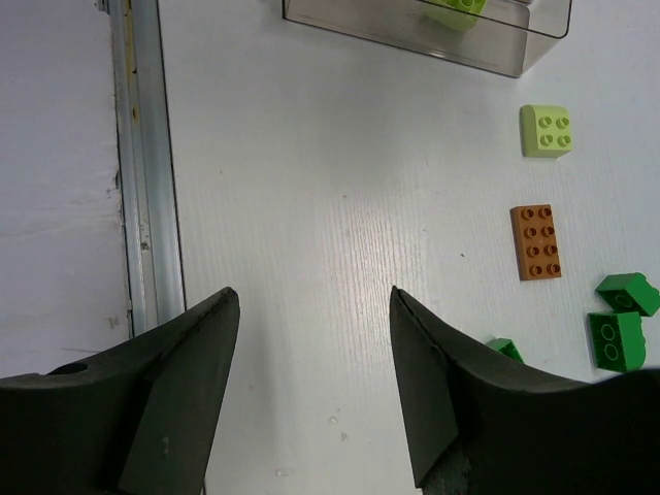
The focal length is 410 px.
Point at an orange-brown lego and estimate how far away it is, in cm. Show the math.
Location: (532, 221)
Endpoints: (531, 205), (541, 278)
Span in pixels = √((541 - 531)² + (278 - 205)²) = 74 px
Actual span ≈ 6.1 cm
Distance from the camera = focal length · actual span / span in pixels = 410 · 6.1 / 74 = 33.8 cm
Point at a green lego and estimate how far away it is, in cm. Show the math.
Location: (543, 124)
Endpoints: (546, 106), (546, 157)
Span in pixels = 157 - 106 = 51 px
Actual span ≈ 4.3 cm
Distance from the camera = focal length · actual span / span in pixels = 410 · 4.3 / 51 = 34.6 cm
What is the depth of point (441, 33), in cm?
33.5
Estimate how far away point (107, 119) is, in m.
0.315
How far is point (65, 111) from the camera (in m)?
0.312
